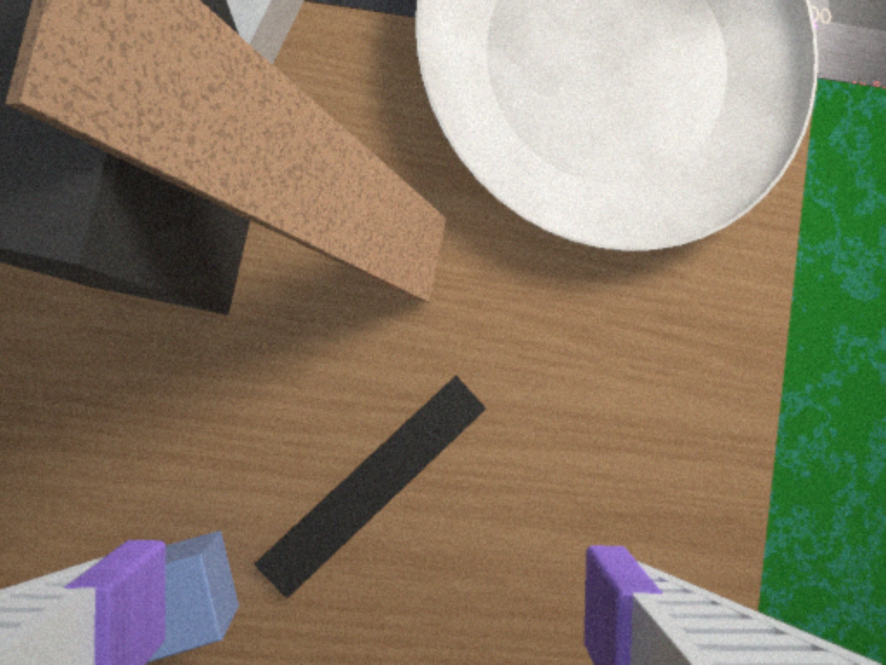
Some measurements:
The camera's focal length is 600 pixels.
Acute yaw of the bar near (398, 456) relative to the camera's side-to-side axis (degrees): 42 degrees
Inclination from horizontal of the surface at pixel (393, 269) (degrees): 60 degrees
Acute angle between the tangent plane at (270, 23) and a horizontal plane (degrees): 89 degrees
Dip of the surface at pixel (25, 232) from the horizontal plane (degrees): 0 degrees
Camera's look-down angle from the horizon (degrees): 82 degrees
